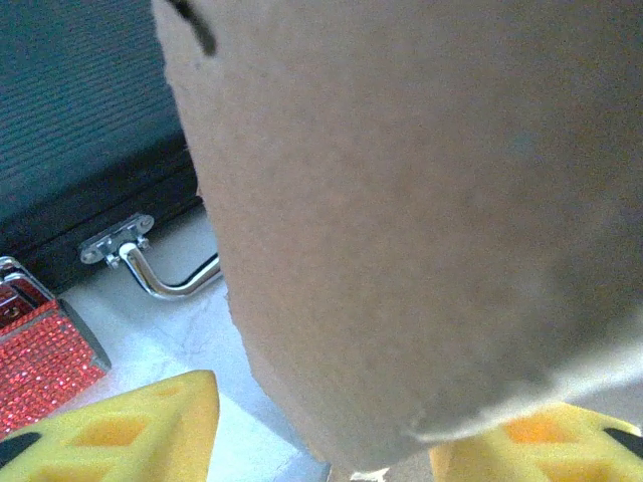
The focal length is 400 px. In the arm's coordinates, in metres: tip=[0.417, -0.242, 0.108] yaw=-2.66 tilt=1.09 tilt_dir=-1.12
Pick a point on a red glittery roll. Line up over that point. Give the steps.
Red glittery roll: pixel (52, 356)
Spot straight below the gripper: (306, 452)
Gap right in the picture ≈ -0.096 m
Gap up in the picture ≈ 0.025 m
Picture right, in the arm's axes = (cos(yaw), sin(yaw)) = (cos(-2.66), sin(-2.66)) = (-0.886, -0.463)
Picture up, in the arm's axes = (-sin(yaw), cos(yaw)) = (0.463, -0.886)
Move = gap right × picture right + gap up × picture up = -0.096 × (-0.886, -0.463) + 0.025 × (0.463, -0.886) = (0.097, 0.022) m
New position = tip + move = (0.417, -0.242) + (0.097, 0.022) = (0.514, -0.220) m
Length of the move = √(0.097² + 0.022²) = 0.099 m
Lined up before the move (within 0.02 m)? 0.099 ≥ 0.02, so no
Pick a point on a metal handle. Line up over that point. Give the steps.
Metal handle: pixel (208, 271)
Spot straight below the gripper: (306, 452)
Gap right in the picture ≈ -0.050 m
Gap up in the picture ≈ 0.079 m
Picture right, in the arm's axes = (cos(yaw), sin(yaw)) = (cos(-2.66), sin(-2.66)) = (-0.886, -0.463)
Picture up, in the arm's axes = (-sin(yaw), cos(yaw)) = (0.463, -0.886)
Move = gap right × picture right + gap up × picture up = -0.050 × (-0.886, -0.463) + 0.079 × (0.463, -0.886) = (0.081, -0.047) m
New position = tip + move = (0.417, -0.242) + (0.081, -0.047) = (0.498, -0.289) m
Length of the move = √(0.081² + (-0.047)²) = 0.094 m
Lined up before the move (within 0.02 m)? 0.094 ≥ 0.02, so no
